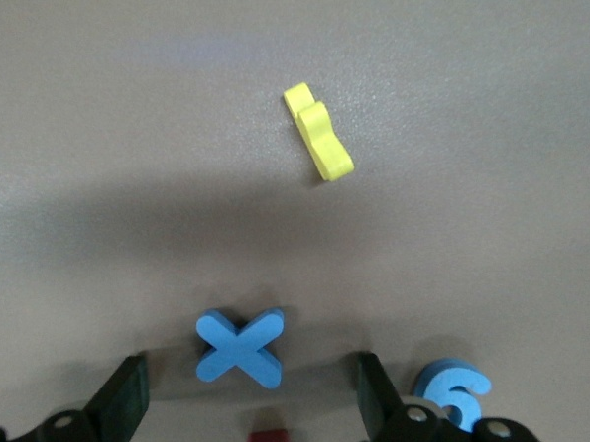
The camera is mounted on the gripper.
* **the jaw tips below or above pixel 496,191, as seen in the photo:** below
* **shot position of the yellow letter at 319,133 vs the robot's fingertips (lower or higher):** higher
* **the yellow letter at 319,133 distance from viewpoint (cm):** 11.8
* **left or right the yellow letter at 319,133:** right
